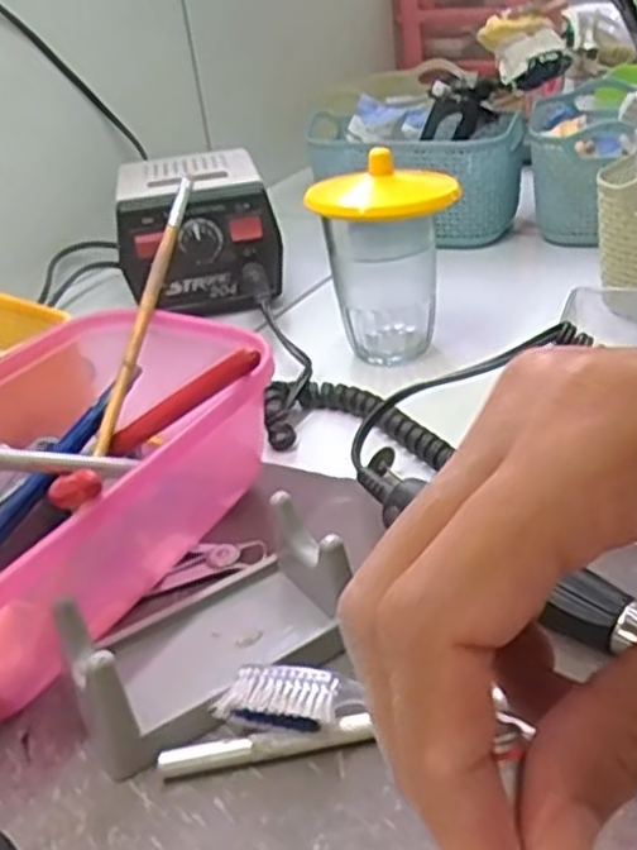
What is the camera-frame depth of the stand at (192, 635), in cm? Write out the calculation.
Edges: (77, 698), (349, 563)
Real span across the line of sight ~ 10.6 cm
Apparent span = sqrt((349 - 77)**2 + (698 - 563)**2) = 304 px
Focal length ~ 860 px
Depth = focal length * real span / apparent span = 860 * 10.6 / 304 = 30.0 cm
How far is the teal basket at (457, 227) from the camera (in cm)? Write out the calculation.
Edges: (313, 178), (521, 179)
Real span across the line of sight ~ 17.1 cm
Apparent span = sqrt((521 - 313)**2 + (179 - 178)**2) = 208 px
Depth = focal length * real span / apparent span = 860 * 17.1 / 208 = 70.7 cm
